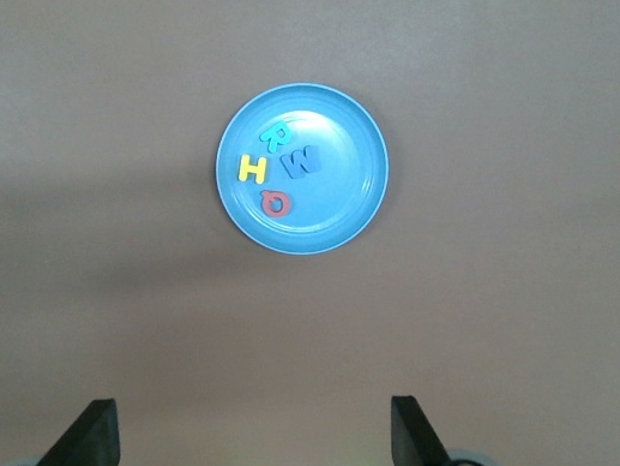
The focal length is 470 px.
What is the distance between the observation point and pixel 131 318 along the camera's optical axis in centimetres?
59.5

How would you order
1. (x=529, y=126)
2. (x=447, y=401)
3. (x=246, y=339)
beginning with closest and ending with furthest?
1. (x=529, y=126)
2. (x=246, y=339)
3. (x=447, y=401)

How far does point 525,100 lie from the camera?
0.546m

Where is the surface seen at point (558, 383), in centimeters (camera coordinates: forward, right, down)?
(65.0, 34.1, 20.7)

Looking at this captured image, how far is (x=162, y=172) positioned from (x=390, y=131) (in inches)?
10.78

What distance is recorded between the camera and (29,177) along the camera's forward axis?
540mm

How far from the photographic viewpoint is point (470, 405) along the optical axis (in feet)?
2.144

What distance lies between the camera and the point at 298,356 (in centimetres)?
62.0

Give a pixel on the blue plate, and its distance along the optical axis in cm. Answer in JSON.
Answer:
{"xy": [343, 196], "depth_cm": 55.8}

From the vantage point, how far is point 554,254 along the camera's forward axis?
598 millimetres

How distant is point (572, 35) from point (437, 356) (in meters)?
0.417

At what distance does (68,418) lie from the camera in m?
0.631

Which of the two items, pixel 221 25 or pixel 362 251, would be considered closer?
pixel 221 25

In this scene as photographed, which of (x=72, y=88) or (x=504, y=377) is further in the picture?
(x=504, y=377)

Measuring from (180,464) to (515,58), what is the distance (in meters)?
0.689

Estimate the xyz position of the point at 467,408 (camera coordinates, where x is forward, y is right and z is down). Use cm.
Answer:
(65.4, 21.8, 24.5)

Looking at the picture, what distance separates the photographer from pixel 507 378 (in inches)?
25.38

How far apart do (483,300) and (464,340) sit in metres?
0.060
